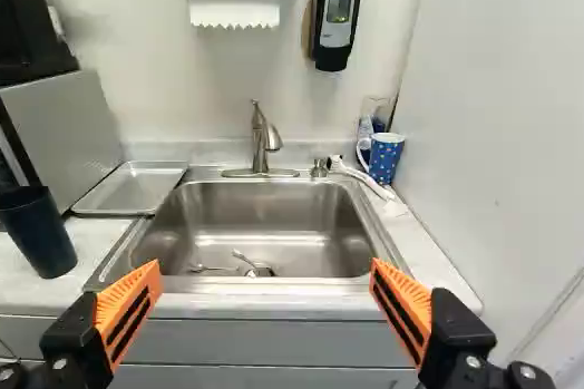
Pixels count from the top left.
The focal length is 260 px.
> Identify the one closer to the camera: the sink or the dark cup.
The dark cup
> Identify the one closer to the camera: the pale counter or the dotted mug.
The pale counter
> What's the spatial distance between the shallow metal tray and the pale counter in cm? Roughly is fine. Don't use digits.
Seventy-nine centimetres
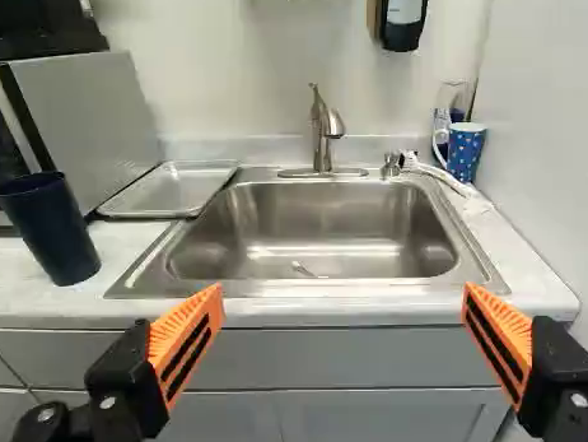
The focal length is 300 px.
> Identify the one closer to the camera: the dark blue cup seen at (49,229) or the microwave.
The dark blue cup
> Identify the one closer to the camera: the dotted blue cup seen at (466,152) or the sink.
The dotted blue cup
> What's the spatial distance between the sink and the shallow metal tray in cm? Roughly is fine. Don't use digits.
Thirty-eight centimetres
